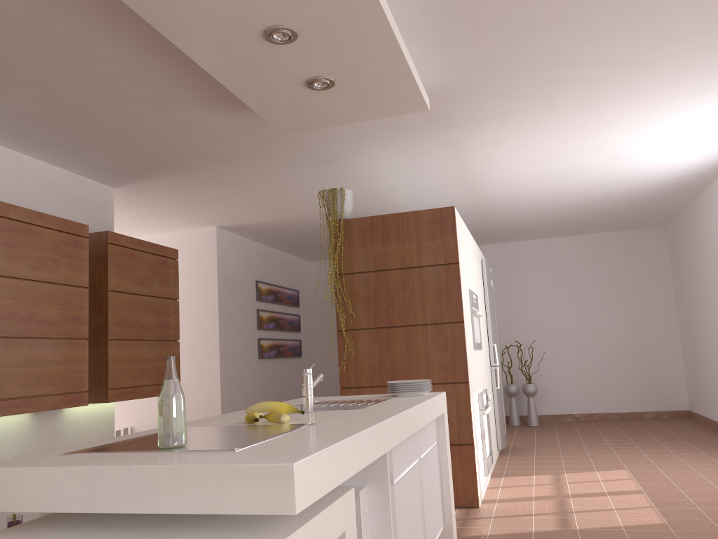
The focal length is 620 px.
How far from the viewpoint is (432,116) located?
398cm

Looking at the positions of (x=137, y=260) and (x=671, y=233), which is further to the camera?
(x=671, y=233)

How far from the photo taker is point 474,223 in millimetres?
7367

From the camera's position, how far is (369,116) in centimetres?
355

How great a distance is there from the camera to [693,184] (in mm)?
6111

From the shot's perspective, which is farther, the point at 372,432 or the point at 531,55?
the point at 531,55

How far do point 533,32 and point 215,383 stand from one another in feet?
15.8

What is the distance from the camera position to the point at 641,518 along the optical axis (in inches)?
140

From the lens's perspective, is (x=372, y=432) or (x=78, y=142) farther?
(x=78, y=142)

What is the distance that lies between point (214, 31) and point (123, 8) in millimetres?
409

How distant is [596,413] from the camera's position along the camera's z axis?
823cm

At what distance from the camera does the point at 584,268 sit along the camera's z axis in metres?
8.49

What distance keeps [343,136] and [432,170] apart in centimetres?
115

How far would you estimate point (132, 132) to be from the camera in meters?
3.95

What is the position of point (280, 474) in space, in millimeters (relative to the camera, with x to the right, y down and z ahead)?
(-159, 412, 1253)

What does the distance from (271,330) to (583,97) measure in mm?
5064

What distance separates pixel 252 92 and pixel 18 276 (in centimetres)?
177

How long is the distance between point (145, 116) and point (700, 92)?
11.1 ft

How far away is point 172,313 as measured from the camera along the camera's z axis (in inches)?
201

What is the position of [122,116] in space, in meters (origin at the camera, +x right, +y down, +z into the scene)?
(-1.40, -0.91, 3.68)

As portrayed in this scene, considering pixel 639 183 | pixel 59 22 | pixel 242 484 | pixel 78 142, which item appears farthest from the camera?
pixel 639 183

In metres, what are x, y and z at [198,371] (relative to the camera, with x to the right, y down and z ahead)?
(-1.70, 1.08, 6.58)

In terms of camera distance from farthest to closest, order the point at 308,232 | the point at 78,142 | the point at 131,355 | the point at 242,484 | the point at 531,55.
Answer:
the point at 308,232 > the point at 131,355 > the point at 78,142 > the point at 531,55 > the point at 242,484
